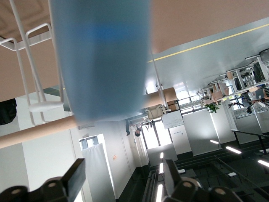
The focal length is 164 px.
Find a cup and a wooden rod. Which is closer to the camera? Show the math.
Cup: pixel (100, 58), depth ~ 12.7 cm
Wooden rod: pixel (33, 131), depth ~ 18.1 cm
Depths: 12.7 < 18.1
Closer: cup
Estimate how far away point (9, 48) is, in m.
0.270
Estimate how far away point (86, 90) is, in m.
0.133
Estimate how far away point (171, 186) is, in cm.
12.4
